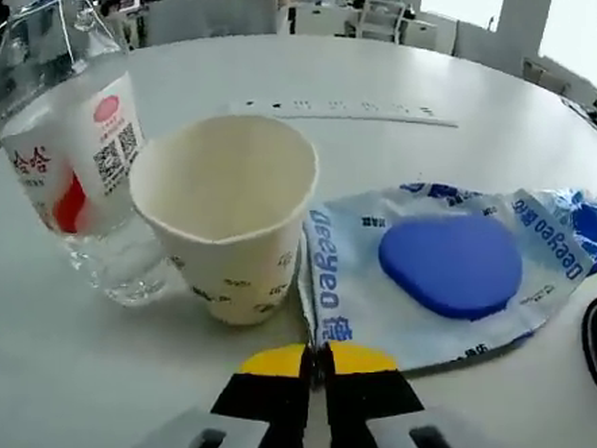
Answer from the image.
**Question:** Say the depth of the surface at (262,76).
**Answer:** 39.2 centimetres

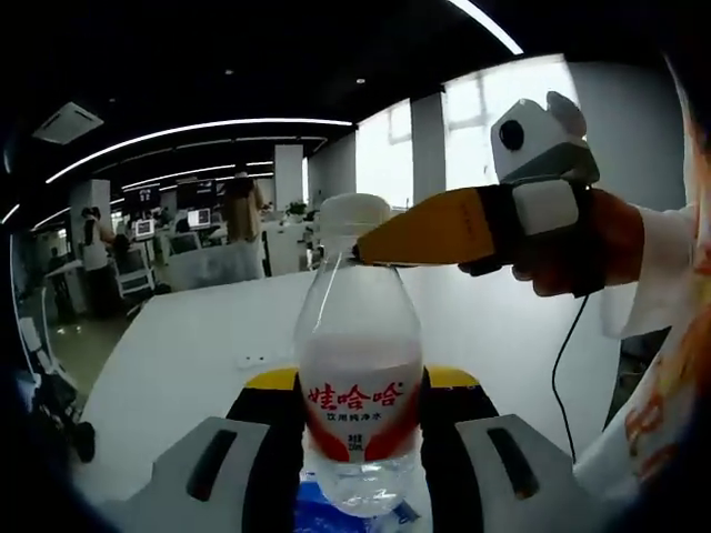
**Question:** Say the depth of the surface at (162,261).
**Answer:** 354.3 centimetres

